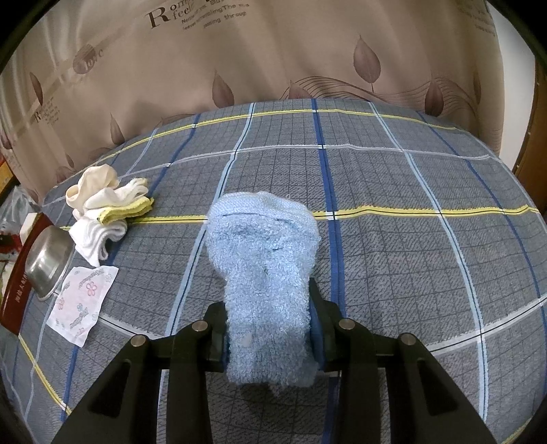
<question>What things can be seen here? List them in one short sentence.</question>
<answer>There is a fuzzy light blue cloth, a small pile of white, cream and yellow fabric items, a metal bowl, a pale printed cloth and black gripper fingers on a dark covered surface.</answer>
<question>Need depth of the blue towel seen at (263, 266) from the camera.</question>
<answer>4.0 inches</answer>
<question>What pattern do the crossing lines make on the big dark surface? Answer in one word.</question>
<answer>Plaid</answer>
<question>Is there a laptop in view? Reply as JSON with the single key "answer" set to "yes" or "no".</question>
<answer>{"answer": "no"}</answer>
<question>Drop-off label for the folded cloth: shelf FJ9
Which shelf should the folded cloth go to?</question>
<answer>Shelf FJ9</answer>
